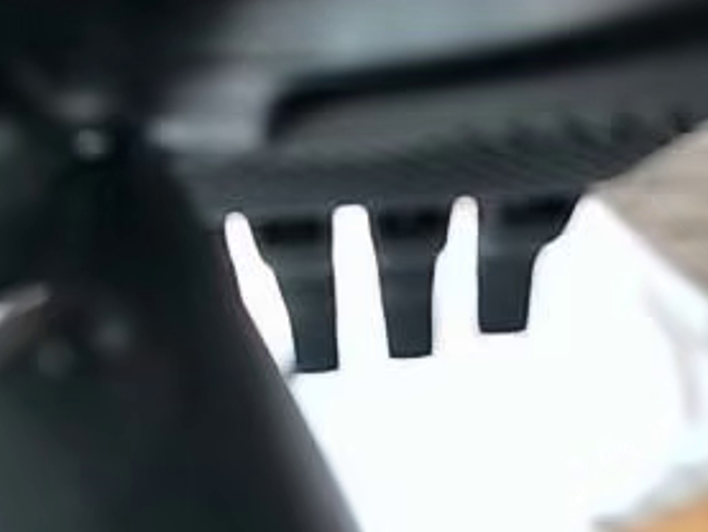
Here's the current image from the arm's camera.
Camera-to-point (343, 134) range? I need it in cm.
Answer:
Point (343, 134) sits about 6.3 cm away.
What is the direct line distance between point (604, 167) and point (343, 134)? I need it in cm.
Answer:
Around 2.7 cm, point to point.
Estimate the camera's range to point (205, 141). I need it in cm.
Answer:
Roughly 6.4 cm from the viewpoint.
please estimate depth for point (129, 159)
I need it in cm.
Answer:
Close to 6.5 cm.
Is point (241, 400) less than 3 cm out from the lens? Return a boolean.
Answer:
False
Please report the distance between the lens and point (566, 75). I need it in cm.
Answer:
Depth: 5.9 cm.
